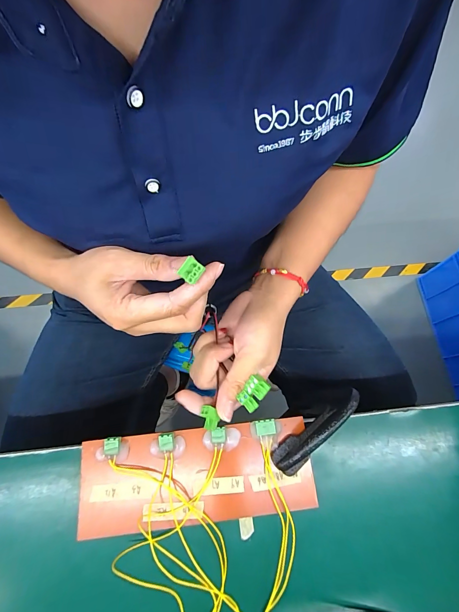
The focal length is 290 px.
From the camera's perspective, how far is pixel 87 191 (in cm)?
21.3

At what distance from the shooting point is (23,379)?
42.9cm

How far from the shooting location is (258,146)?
0.687 feet

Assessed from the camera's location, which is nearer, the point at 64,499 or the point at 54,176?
the point at 54,176

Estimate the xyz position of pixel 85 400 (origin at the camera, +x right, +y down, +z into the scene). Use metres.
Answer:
(-0.200, 0.132, 0.404)

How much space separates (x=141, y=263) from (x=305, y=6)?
0.186 metres

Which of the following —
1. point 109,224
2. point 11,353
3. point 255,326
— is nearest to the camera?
point 109,224

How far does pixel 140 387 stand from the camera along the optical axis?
48.3 centimetres

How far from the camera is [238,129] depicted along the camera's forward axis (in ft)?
0.661

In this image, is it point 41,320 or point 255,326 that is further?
point 41,320

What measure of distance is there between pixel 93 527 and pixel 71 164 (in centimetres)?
27.9

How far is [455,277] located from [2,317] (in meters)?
1.560

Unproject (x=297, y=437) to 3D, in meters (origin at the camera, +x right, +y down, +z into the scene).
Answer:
(0.061, 0.117, 0.260)

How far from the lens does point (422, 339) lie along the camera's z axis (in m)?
1.079

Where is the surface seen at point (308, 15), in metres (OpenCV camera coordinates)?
(0.044, -0.164, 0.164)

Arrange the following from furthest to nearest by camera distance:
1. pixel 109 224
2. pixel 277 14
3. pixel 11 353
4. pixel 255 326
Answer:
pixel 11 353 > pixel 255 326 > pixel 109 224 > pixel 277 14

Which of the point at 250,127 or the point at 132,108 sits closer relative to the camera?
the point at 132,108

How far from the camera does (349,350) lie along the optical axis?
449 mm

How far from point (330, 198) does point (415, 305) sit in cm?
98.4

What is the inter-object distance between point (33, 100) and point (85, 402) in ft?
1.159

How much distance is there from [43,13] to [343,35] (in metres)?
0.161

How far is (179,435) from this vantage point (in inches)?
10.17

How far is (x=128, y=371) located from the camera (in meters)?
0.448
